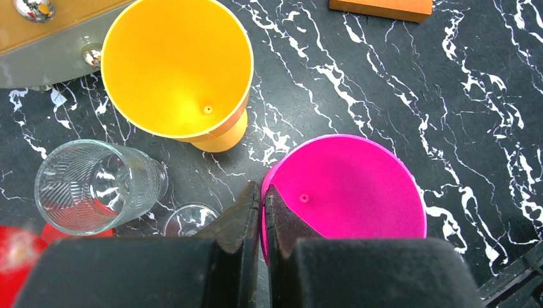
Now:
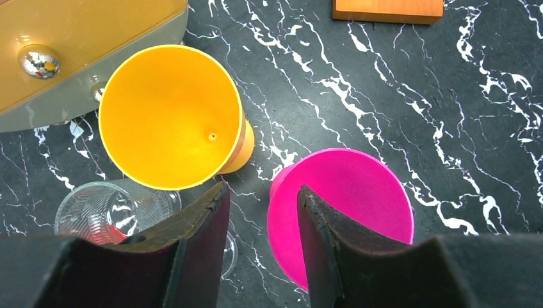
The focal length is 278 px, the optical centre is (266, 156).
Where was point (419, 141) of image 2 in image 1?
[406, 131]
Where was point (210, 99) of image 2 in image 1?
[212, 64]
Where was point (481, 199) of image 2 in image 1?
[460, 189]
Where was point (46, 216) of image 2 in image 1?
[17, 189]
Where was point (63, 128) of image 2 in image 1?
[43, 95]
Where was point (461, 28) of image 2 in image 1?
[446, 29]
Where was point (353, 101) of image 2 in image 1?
[346, 88]
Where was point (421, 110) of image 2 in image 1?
[408, 102]
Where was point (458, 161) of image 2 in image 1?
[441, 152]
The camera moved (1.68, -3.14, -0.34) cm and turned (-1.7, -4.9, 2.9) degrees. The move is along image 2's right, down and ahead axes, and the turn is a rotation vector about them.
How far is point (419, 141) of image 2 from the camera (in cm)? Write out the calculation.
Same point in image 1: (406, 131)
Lens distortion: small
With the camera's turn undone = (406, 131) rotated by (1.7, 4.9, -2.9) degrees = (436, 113)
Shift in y = 113 − 141 = -28 px
Pixels from centre = 113 − 156 = -43 px
Depth = (focal length × move down − pixels from centre × move ahead) ÷ shift = (278 × (-3.14) − (-43) × (-0.34)) ÷ (-28) = (-872.92 − 14.62) ÷ (-28) = -887.54 ÷ (-28) = 31.7 cm
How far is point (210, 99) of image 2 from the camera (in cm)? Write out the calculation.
Same point in image 1: (212, 64)
Lens distortion: small
With the camera's turn undone = (212, 64) rotated by (1.7, 4.9, -2.9) degrees = (231, 58)
Shift in y = 58 − 99 = -41 px
Pixels from centre = 58 − 156 = -98 px
Depth = (focal length × move down − pixels from centre × move ahead) ÷ shift = (278 × (-3.14) − (-98) × (-0.34)) ÷ (-41) = (-872.92 − 33.32) ÷ (-41) = -906.24 ÷ (-41) = 22.1 cm
